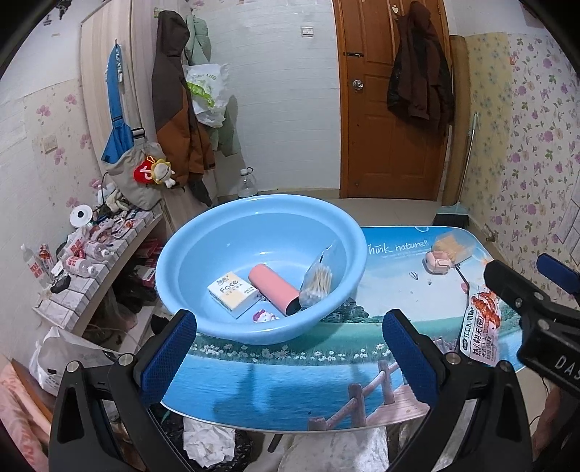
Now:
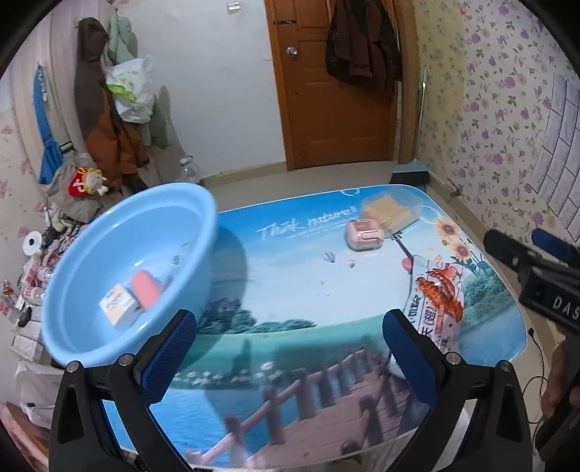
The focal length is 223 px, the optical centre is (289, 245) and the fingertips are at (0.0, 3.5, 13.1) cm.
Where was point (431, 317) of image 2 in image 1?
[481, 322]
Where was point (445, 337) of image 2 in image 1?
[490, 335]
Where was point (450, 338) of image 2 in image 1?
[493, 337]
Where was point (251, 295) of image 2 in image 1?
[362, 295]
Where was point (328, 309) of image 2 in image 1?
[418, 310]
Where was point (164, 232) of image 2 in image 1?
[284, 235]
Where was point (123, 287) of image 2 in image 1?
[237, 275]
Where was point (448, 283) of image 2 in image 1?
[491, 301]
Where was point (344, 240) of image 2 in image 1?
[423, 265]
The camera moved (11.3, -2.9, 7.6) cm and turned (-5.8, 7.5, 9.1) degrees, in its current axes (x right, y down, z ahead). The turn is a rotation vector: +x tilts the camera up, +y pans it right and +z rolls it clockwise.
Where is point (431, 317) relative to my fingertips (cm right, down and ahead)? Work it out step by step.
In image 1: (481, 322)
Lens distortion: too large to triangulate
Depth ≈ 18.4 cm
Right of the camera ≈ 14.4 cm
Down from the camera ≈ 7.2 cm
Offset = (right, down, depth) - fingertips = (14.4, 7.2, 18.4) - (0.0, 3.5, 13.1) = (14.4, 3.7, 5.3) cm
If I closed now, would that point be between the fingertips? no
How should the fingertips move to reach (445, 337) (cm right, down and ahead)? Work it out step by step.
In image 1: (490, 335)
Lens distortion: too large to triangulate
Depth ≈ 16.0 cm
Right of the camera ≈ 14.8 cm
Down from the camera ≈ 8.7 cm
Offset = (right, down, depth) - fingertips = (14.8, 8.7, 16.0) - (0.0, 3.5, 13.1) = (14.8, 5.2, 2.9) cm
If I closed now, would that point be between the fingertips? no
